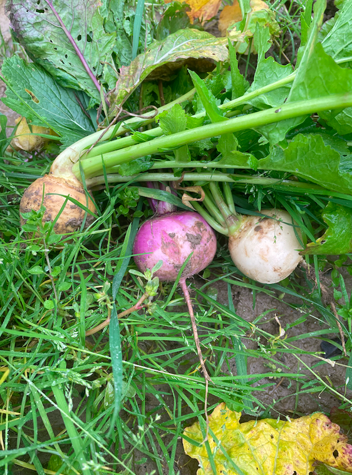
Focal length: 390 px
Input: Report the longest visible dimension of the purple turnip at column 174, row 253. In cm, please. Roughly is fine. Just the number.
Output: 20
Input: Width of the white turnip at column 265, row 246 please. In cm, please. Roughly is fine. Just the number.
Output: 7
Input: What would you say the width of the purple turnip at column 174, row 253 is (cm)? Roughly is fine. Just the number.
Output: 8
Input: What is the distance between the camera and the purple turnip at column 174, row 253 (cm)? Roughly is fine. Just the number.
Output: 36
